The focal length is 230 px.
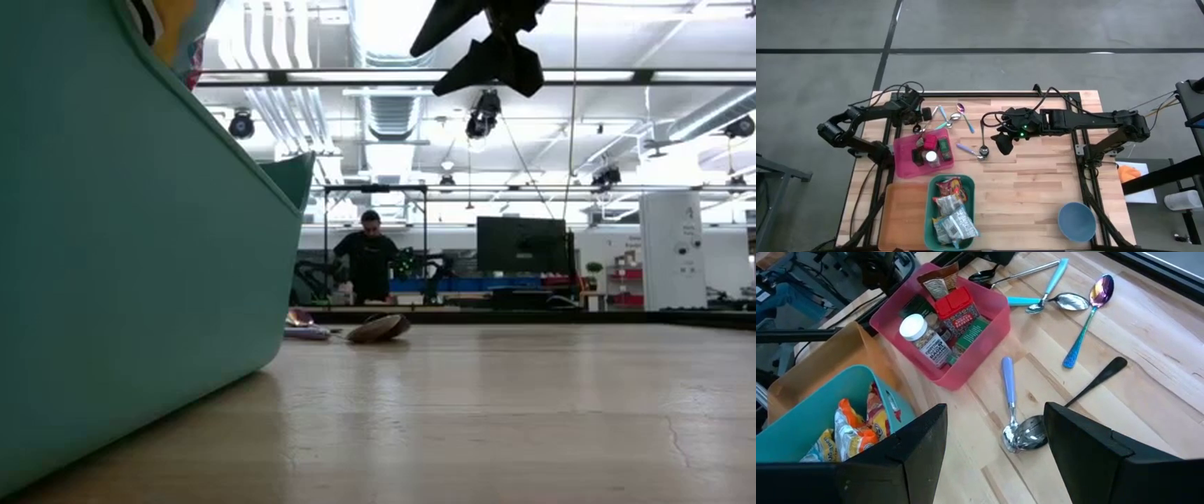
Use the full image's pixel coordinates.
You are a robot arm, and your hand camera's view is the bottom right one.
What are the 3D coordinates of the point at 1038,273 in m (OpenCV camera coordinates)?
(0.123, -0.209, 0.460)

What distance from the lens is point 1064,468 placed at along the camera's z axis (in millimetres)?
96

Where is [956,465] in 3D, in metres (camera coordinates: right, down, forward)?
(-0.033, 0.138, 0.354)

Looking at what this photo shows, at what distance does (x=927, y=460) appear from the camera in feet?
0.26

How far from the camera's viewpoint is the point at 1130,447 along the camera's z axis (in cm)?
6.6

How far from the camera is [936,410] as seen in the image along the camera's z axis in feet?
0.32

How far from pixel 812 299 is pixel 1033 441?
1811 mm

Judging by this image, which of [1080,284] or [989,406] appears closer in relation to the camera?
[989,406]

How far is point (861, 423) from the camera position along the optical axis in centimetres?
36.3

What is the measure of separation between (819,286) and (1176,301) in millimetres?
1735

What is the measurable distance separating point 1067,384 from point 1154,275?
0.23 metres

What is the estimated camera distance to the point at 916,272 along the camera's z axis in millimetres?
497

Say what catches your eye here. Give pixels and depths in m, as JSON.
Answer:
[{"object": "white-capped jar", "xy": [914, 326], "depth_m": 0.359}, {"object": "red box", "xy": [955, 308], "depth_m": 0.380}, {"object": "periwinkle handle", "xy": [1009, 385], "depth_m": 0.371}, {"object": "black-handled utensil", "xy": [1100, 378], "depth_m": 0.333}, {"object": "iridescent spoon", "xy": [1103, 287], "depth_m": 0.376}]

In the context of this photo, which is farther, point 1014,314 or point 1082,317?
point 1014,314

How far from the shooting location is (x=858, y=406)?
0.39m

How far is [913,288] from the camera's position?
0.51 metres

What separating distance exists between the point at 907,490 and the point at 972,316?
1.204 feet
